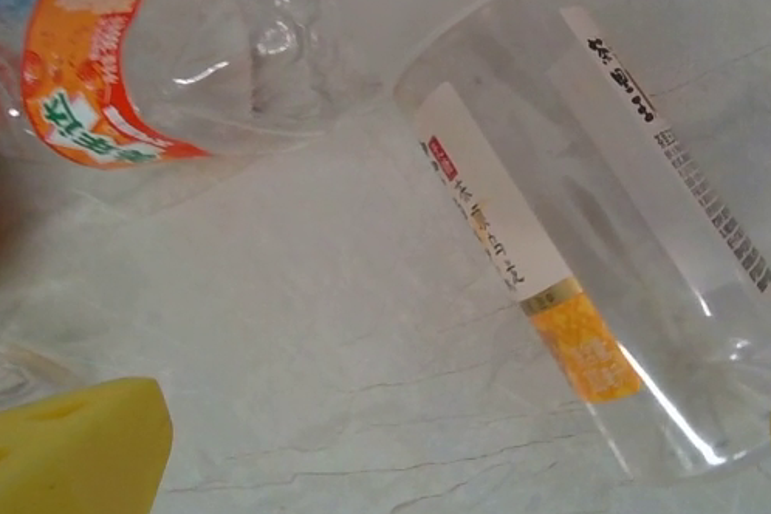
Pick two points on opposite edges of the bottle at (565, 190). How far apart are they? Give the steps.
Physical size: about 5.3 cm
Edge pixels: (482, 245), (666, 125)
Size in the image = sqrt((666 - 482)^2 + (245 - 125)^2) = 220 px
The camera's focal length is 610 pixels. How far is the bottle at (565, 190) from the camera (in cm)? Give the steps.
Distance from the camera = focal length * physical size / size in the image = 610 * 5.3 / 220 = 14.7 cm
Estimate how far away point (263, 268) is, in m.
0.208
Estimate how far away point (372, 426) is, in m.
0.196
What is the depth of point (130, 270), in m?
0.217
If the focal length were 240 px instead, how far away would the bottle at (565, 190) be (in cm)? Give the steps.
Distance from the camera = focal length * physical size / size in the image = 240 * 5.3 / 220 = 5.8 cm
